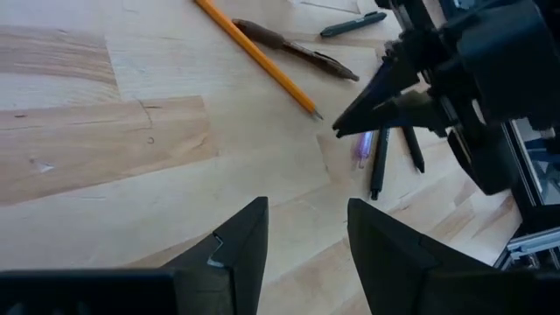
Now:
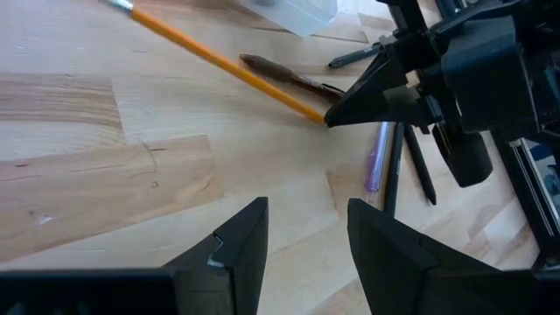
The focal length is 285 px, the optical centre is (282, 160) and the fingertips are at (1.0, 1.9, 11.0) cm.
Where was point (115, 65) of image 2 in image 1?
[109, 23]
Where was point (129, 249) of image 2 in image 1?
[129, 200]
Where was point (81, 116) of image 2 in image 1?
[76, 72]
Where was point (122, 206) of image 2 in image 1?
[120, 159]
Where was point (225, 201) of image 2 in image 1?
[220, 160]
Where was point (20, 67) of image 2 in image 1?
[13, 20]
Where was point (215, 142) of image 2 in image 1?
[209, 103]
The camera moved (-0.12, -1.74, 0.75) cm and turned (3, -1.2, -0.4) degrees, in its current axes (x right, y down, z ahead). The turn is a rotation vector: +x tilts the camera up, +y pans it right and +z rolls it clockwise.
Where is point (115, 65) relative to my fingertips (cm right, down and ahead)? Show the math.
In image 1: (109, 23)
Lens distortion: small
Corrected for the turn = (109, 23) rotated by (-3, 1.2, 0.4) degrees = (122, 41)
Shift in y = 41 − 65 = -24 px
Pixels from centre = 41 − 160 = -119 px
Depth = (focal length × move down − pixels from centre × move ahead) / shift = (285 × (-1.74) − (-119) × 0.75) / (-24) = (-495.9 − (-89.25)) / (-24) = -406.65 / (-24) = 16.9 cm
Right of the camera = (x − centre x) × depth / focal length = (115 − 282) × 16.9 / 285 = -9.9 cm
Down from the camera = (y − centre y) × depth / focal length = (65 − 160) × 16.9 / 285 = -5.6 cm
Offset = (right, down, depth) − fingertips = (-9.9, -5.6, 16.9) − (1.0, 1.9, 11.0) = (-10.9, -7.5, 5.9) cm
Between the fingers? no
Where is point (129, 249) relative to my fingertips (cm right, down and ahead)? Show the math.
In image 1: (129, 200)
Lens distortion: small
Corrected for the turn = (129, 200) rotated by (-3, 1.2, 0.4) degrees = (135, 214)
Shift in y = 214 − 249 = -35 px
Pixels from centre = 214 − 160 = 54 px
Depth = (focal length × move down − pixels from centre × move ahead) / shift = (285 × (-1.74) − 54 × 0.75) / (-35) = (-495.9 − 40.5) / (-35) = -536.4 / (-35) = 15.3 cm
Right of the camera = (x − centre x) × depth / focal length = (129 − 282) × 15.3 / 285 = -8.2 cm
Down from the camera = (y − centre y) × depth / focal length = (249 − 160) × 15.3 / 285 = 4.8 cm
Offset = (right, down, depth) − fingertips = (-8.2, 4.8, 15.3) − (1.0, 1.9, 11.0) = (-9.2, 2.9, 4.3) cm
Between the fingers? no
